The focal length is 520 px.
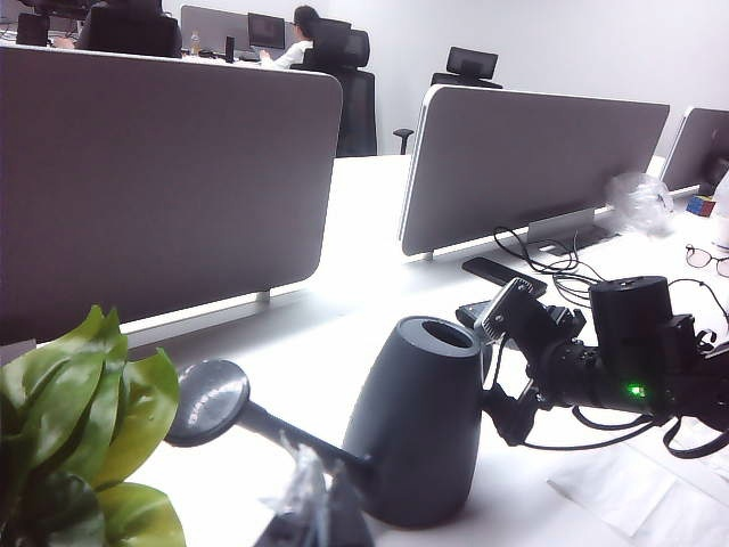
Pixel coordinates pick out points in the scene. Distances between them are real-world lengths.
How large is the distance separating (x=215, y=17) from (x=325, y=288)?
390.6cm

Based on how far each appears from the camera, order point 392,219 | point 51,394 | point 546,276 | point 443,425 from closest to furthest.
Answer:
1. point 51,394
2. point 443,425
3. point 546,276
4. point 392,219

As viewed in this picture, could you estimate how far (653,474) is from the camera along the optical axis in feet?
1.959

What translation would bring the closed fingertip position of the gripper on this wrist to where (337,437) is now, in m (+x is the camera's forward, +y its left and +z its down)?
(0.485, 0.031, 0.144)

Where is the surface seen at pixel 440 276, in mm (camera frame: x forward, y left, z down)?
(1015, -130, 3)

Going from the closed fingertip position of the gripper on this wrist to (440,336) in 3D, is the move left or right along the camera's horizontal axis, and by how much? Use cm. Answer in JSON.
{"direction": "right", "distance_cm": 7.2}

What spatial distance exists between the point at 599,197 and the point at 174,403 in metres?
1.538

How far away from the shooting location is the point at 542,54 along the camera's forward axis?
2915 millimetres

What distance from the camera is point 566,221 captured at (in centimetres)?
141.8

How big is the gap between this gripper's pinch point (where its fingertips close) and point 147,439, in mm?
152

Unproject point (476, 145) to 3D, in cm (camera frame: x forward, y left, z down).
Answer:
(101.1, -20.0, -25.3)

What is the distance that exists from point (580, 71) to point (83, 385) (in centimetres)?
304.5

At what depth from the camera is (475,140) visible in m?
1.003

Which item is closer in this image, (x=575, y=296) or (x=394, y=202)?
(x=575, y=296)

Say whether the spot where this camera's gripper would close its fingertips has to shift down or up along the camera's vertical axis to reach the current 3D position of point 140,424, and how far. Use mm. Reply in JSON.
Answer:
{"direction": "down", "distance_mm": 25}

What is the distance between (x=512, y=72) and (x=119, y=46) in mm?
2249

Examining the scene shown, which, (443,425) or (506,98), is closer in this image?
(443,425)

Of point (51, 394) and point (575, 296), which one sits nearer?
point (51, 394)

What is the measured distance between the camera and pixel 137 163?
58.8 cm

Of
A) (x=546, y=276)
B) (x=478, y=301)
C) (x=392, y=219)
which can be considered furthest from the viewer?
(x=392, y=219)

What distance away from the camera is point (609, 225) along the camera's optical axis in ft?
5.122

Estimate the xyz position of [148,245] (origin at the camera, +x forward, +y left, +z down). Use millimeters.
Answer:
(641, 278, -36)

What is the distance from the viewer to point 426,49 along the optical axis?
11.654ft

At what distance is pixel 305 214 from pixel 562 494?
0.505 meters

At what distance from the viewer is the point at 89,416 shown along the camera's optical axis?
0.205 meters

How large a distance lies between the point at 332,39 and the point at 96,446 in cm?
240.9

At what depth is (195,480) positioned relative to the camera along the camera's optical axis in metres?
0.500
